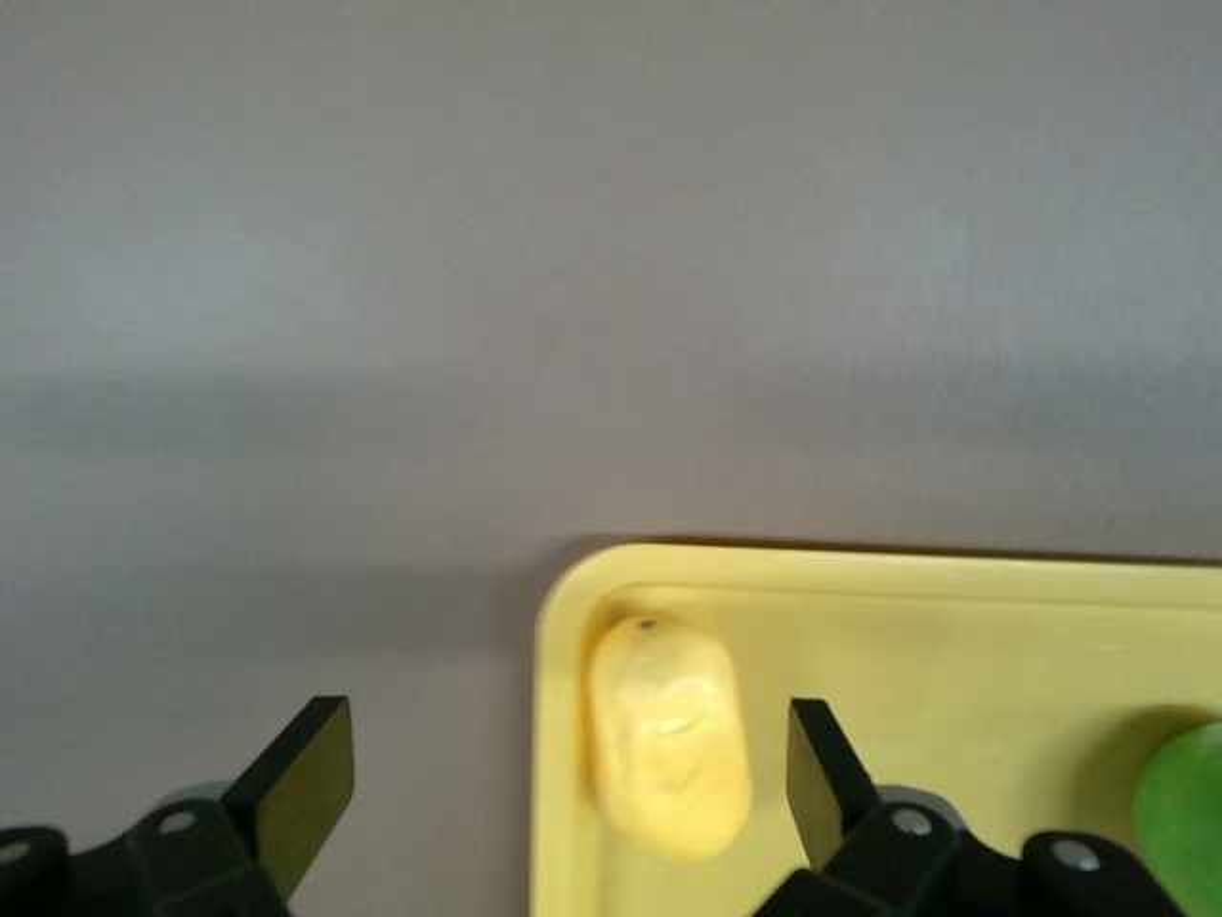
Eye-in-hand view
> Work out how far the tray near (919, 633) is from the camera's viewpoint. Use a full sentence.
In this image, the depth of the tray near (919, 633) is roughly 26.0 cm.
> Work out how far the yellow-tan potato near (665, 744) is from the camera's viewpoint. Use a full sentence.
In this image, the depth of the yellow-tan potato near (665, 744) is roughly 23.6 cm.
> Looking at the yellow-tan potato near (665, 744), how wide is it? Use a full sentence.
To grasp the yellow-tan potato near (665, 744), the gripper must open about 5.1 cm.
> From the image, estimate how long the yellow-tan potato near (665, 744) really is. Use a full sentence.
The length of the yellow-tan potato near (665, 744) is about 7.9 cm.
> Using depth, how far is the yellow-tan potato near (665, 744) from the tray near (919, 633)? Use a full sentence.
Measured in 3D, the distance from the yellow-tan potato near (665, 744) to the tray near (919, 633) is 9.9 cm.
